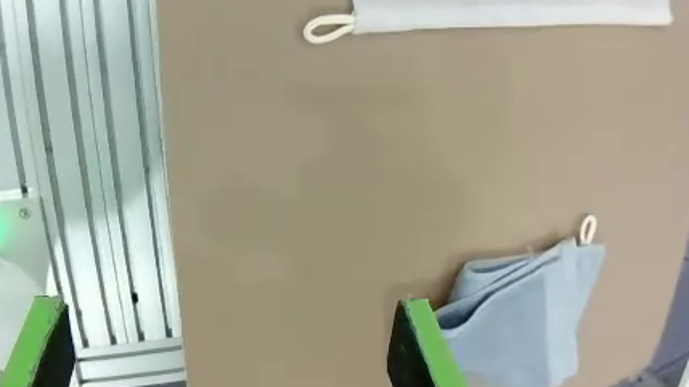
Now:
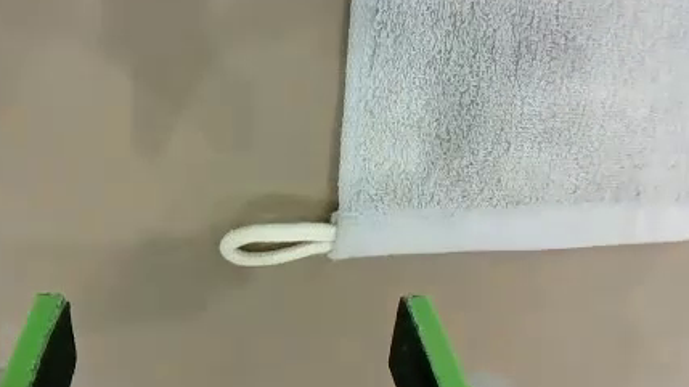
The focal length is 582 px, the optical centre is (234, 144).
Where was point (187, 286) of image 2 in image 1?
[288, 58]
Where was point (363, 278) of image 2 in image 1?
[370, 46]
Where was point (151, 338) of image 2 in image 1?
[271, 94]
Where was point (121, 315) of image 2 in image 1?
[255, 81]
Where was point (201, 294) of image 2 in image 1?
[295, 62]
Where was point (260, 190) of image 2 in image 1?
[318, 1]
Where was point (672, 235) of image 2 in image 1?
[523, 21]
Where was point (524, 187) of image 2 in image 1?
out of view
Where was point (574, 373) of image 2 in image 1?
[495, 111]
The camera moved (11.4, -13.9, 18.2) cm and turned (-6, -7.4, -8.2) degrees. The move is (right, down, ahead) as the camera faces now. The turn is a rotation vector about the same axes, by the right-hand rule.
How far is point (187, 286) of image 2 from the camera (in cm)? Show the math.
Same point in image 1: (288, 58)
Lens distortion: small
With the camera's turn undone = (288, 58) rotated by (6, 7.4, 8.2) degrees = (384, 7)
Shift in y = 7 − 286 = -279 px
Pixels from centre = 7 − 144 = -137 px
Depth = (focal length × move down − pixels from centre × move ahead) / shift = (582 × (-13.9) − (-137) × 18.2) / (-279) = (-8089.8 − (-2493.4)) / (-279) = -5596.4 / (-279) = 20.1 cm
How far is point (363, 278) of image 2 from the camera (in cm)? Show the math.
Same point in image 1: (370, 46)
Lens distortion: small
With the camera's turn undone = (370, 46) rotated by (6, 7.4, 8.2) degrees = (474, 4)
Shift in y = 4 − 278 = -274 px
Pixels from centre = 4 − 144 = -140 px
Depth = (focal length × move down − pixels from centre × move ahead) / shift = (582 × (-13.9) − (-140) × 18.2) / (-274) = (-8089.8 − (-2548)) / (-274) = -5541.8 / (-274) = 20.2 cm
